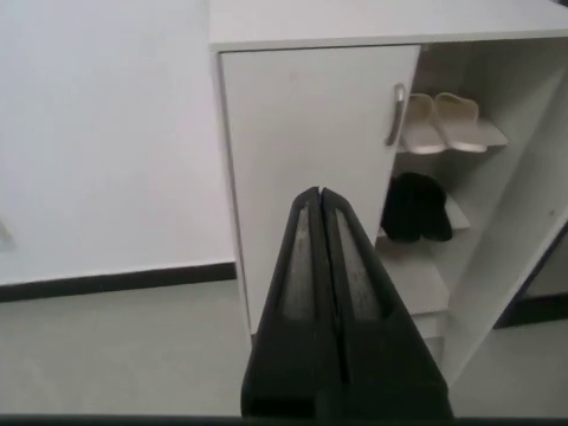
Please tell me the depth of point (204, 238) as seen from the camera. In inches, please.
39.4 inches
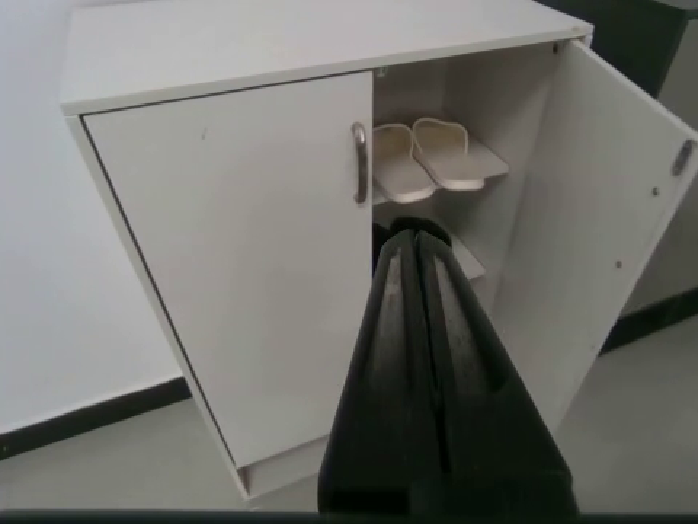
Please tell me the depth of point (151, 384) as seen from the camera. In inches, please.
38.2 inches
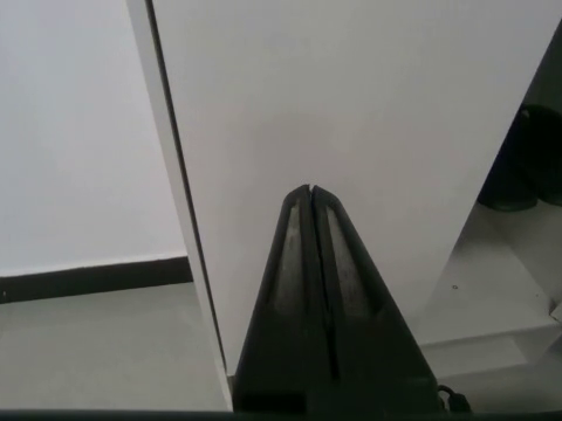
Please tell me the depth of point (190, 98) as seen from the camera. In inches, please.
8.1 inches
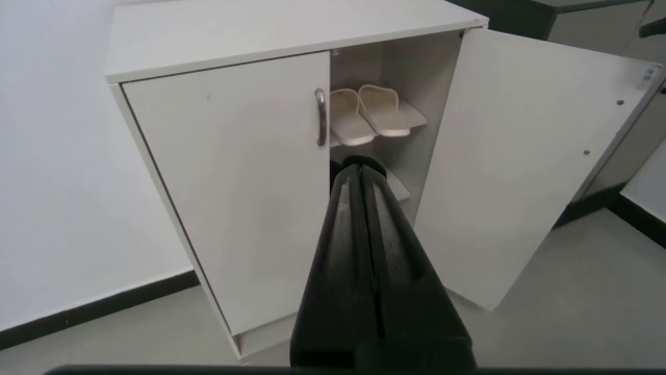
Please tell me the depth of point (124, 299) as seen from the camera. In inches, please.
36.2 inches
